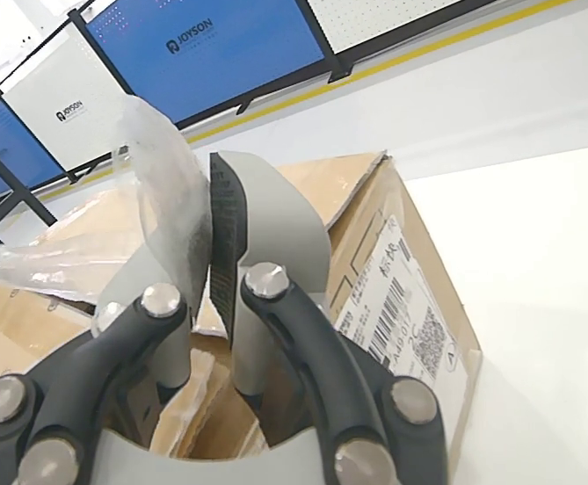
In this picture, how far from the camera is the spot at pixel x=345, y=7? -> 213.2 cm
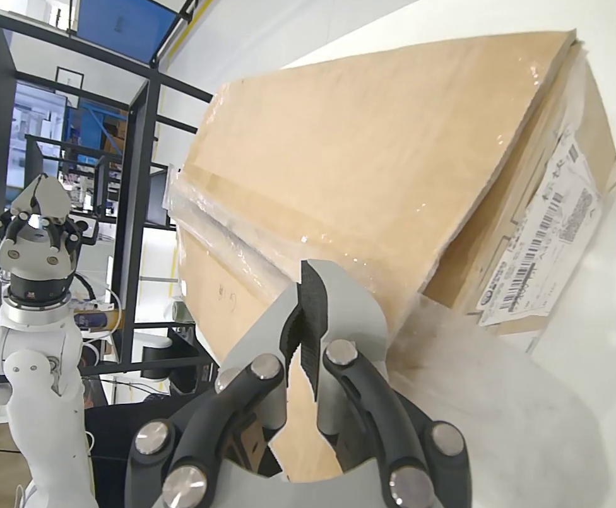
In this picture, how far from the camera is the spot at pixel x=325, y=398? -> 7.7 cm
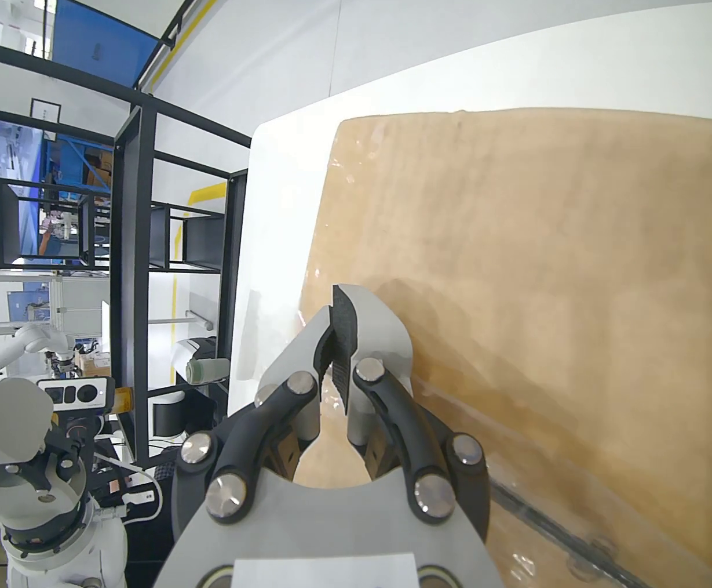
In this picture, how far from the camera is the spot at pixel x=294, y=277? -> 42.0 cm
